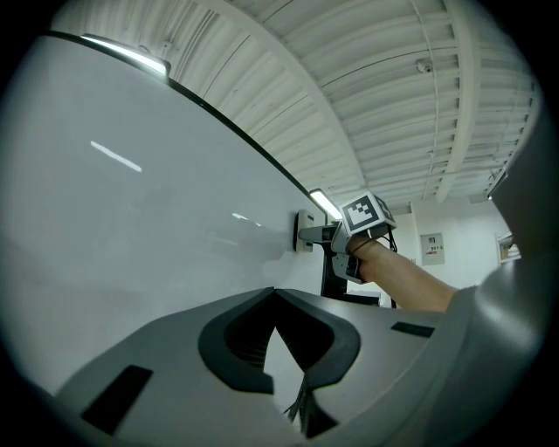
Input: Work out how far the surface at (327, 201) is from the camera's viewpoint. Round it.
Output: About 203 cm from the camera.
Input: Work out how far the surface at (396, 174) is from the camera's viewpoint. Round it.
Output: Roughly 166 cm from the viewpoint.
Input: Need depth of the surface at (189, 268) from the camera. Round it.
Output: Estimated at 18 cm.
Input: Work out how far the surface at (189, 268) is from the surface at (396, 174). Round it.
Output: roughly 267 cm
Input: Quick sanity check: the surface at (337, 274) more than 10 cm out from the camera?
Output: Yep.
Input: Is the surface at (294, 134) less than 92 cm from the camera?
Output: Nope.
